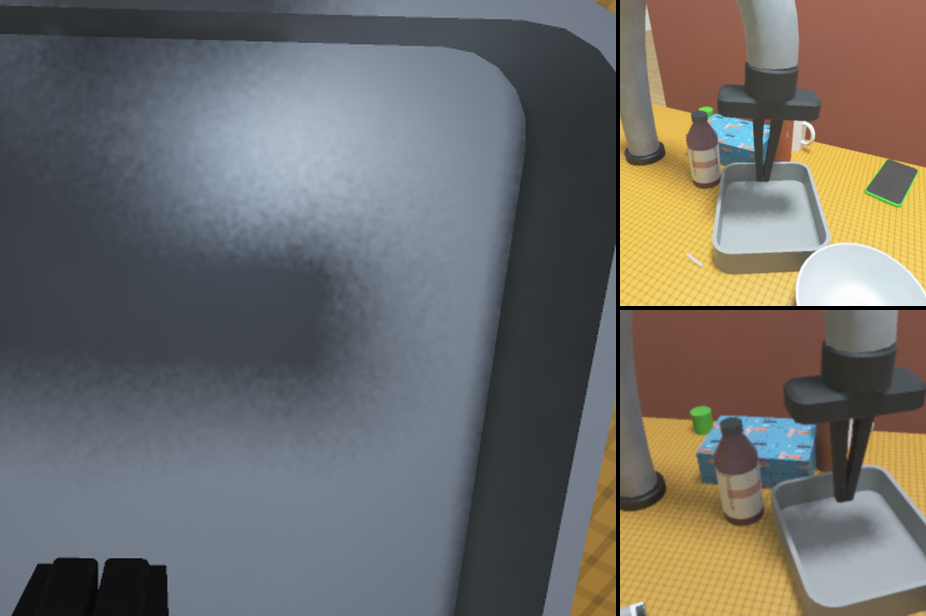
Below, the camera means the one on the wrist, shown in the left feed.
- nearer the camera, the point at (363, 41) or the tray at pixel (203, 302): the point at (363, 41)
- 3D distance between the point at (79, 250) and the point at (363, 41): 3.6 inches
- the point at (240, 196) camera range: 6.5 inches
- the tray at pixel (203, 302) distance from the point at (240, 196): 1.3 inches
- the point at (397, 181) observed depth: 6.6 inches
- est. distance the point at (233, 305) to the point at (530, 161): 3.4 inches
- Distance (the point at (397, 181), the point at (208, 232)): 2.1 inches
